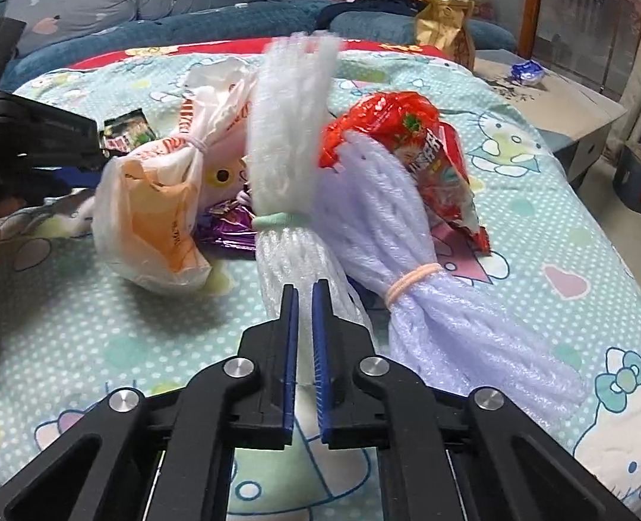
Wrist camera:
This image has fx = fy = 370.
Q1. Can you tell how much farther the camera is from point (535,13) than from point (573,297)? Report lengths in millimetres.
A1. I'd say 1455 millimetres.

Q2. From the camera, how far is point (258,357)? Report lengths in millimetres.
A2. It's about 86 millimetres away.

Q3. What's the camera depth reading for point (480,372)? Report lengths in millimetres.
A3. Roughly 123 millimetres from the viewpoint.

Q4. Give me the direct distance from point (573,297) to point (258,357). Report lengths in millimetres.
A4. Roughly 193 millimetres in a straight line.

